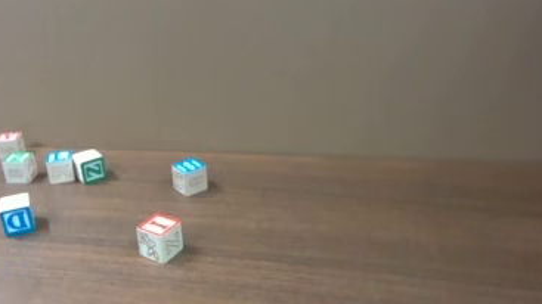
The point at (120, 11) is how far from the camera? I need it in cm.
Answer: That's 58.3 cm.
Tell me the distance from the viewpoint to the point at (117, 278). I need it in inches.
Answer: It's roughly 15.7 in from the lens.
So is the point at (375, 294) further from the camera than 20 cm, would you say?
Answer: yes
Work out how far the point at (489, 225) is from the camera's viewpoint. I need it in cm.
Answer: Approximately 48.6 cm.
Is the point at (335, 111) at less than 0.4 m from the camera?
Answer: no
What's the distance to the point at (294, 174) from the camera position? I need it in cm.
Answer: Roughly 58.7 cm from the viewpoint.
